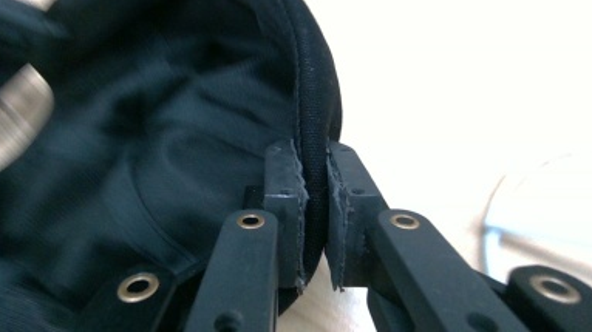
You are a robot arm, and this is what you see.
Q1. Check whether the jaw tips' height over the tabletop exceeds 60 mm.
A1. No

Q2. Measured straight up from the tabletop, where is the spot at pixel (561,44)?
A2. 0 mm

